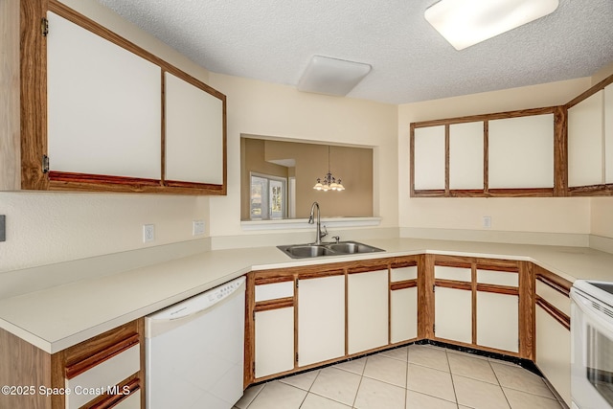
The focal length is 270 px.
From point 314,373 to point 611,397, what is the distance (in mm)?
1581

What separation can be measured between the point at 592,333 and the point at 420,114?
89.6 inches

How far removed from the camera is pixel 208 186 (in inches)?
73.3

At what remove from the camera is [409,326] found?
227 cm

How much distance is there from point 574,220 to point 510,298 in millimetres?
1082

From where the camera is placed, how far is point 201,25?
1.66m

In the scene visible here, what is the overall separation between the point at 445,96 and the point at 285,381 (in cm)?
297

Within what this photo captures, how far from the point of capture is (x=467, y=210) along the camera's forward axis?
2.76 m

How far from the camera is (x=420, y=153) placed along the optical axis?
263cm

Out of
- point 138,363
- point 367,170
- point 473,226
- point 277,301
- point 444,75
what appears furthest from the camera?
point 367,170

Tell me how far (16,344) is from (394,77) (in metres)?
2.73

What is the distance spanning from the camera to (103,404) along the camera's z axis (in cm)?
92

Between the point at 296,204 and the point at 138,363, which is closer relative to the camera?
the point at 138,363

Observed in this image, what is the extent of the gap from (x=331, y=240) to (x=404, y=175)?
3.66 ft

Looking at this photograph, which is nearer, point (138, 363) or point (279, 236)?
point (138, 363)

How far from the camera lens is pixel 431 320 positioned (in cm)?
230

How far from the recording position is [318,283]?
194 cm

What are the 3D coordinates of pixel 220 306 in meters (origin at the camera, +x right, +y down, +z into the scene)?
(-0.46, 0.54, 1.45)

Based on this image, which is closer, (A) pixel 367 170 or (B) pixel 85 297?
(B) pixel 85 297

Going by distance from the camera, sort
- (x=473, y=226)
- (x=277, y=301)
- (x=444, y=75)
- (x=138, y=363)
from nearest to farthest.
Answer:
(x=138, y=363)
(x=277, y=301)
(x=444, y=75)
(x=473, y=226)

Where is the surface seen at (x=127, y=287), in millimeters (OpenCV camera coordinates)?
(-853, 398, 1296)

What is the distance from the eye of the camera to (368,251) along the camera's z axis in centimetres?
226

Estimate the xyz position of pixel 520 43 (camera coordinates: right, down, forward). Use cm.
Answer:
(145, -109, 184)
